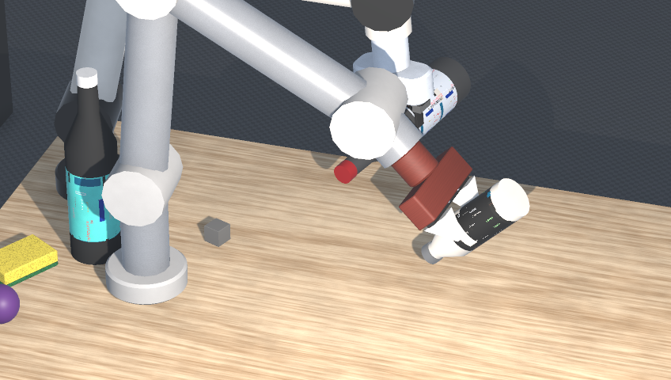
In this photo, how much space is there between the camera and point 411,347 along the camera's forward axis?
9.228 feet

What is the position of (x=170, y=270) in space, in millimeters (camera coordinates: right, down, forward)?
(-237, 115, 2904)

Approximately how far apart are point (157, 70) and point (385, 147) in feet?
1.057

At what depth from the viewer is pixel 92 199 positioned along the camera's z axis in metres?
2.914

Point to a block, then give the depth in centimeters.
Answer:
[217, 232], 300.7 centimeters

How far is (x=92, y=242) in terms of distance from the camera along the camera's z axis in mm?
2954

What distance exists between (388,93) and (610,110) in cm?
266.1

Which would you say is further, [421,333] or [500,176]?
[500,176]

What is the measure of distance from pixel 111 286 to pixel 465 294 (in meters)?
0.509

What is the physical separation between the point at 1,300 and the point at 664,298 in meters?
0.944

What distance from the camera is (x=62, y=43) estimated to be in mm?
5571

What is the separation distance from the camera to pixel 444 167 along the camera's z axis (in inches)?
109.07

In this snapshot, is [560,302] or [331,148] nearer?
[560,302]

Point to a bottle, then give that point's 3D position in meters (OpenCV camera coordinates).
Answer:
(481, 220), at (0.197, 0.041, 2.725)

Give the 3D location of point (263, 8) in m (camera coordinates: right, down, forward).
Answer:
(-0.206, -0.518, 5.772)

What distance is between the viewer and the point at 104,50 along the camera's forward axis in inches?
117.76

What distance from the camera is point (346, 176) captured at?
9.673 feet

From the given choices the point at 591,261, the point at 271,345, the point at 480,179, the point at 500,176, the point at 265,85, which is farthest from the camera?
the point at 265,85

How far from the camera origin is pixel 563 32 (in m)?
5.670
